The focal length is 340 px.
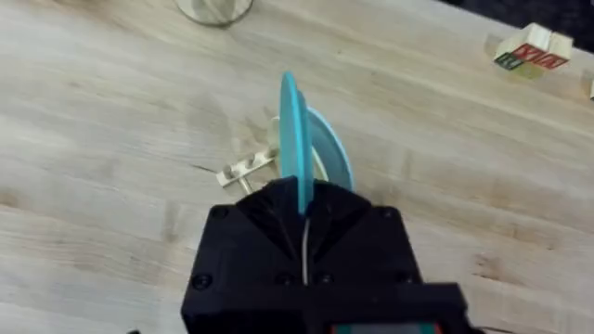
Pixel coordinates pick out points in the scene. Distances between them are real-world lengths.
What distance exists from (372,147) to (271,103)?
0.139 m

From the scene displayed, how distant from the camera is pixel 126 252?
369 mm

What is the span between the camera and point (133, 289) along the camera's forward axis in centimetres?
36.4

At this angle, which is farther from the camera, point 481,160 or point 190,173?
point 481,160

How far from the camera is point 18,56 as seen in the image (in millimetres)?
384

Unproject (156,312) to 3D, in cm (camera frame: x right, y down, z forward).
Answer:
(-15.5, 16.1, 36.4)

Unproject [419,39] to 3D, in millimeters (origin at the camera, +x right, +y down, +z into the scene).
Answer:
(165, -170, 471)

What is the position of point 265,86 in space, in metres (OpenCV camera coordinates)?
(-0.044, -0.094, 0.424)

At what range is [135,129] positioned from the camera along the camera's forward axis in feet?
1.284

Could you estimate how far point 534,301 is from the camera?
17.05 inches

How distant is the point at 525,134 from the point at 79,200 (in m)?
0.570

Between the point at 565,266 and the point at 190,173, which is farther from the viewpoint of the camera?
the point at 565,266

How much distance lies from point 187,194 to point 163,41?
0.622 feet

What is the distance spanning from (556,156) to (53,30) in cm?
66.7

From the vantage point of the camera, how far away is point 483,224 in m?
0.440

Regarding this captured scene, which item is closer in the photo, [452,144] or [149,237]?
[149,237]

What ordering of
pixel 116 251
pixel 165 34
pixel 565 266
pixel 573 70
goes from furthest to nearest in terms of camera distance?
1. pixel 573 70
2. pixel 565 266
3. pixel 165 34
4. pixel 116 251

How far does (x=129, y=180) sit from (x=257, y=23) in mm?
247

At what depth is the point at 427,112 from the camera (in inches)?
17.87

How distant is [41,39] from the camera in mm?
391

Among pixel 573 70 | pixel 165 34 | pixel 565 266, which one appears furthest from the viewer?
pixel 573 70

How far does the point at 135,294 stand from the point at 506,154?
1.615ft

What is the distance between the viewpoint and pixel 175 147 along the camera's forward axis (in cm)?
39.5
